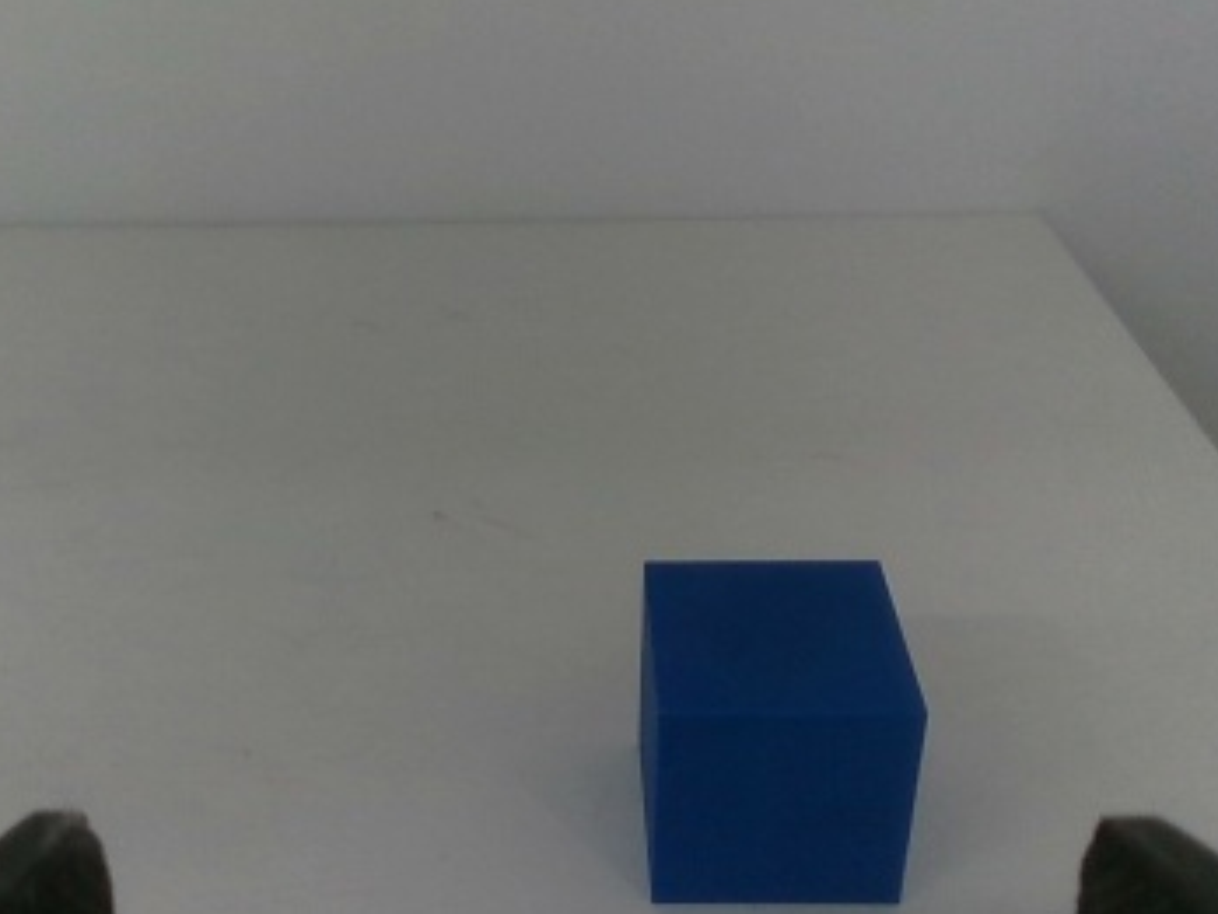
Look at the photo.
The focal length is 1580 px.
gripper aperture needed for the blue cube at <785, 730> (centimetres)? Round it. 5
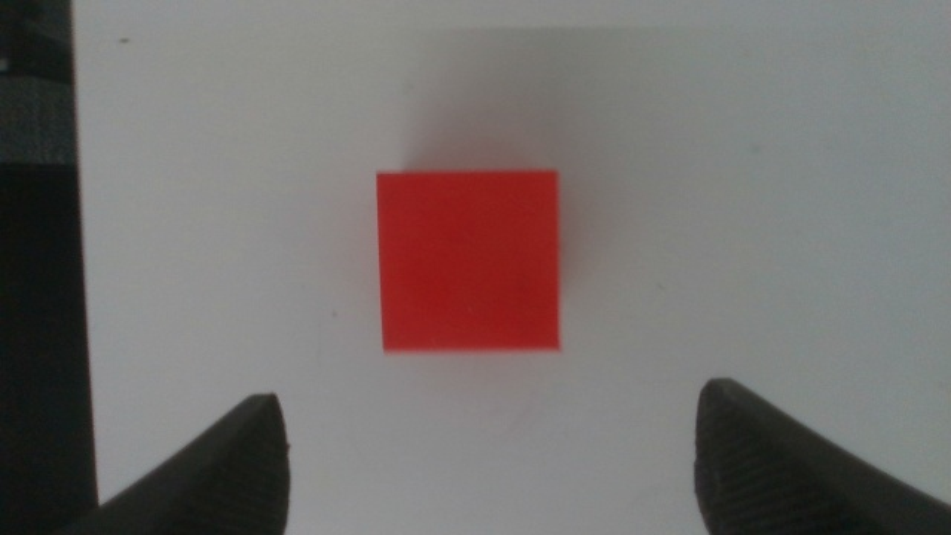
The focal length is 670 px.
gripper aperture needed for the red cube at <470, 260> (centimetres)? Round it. 5
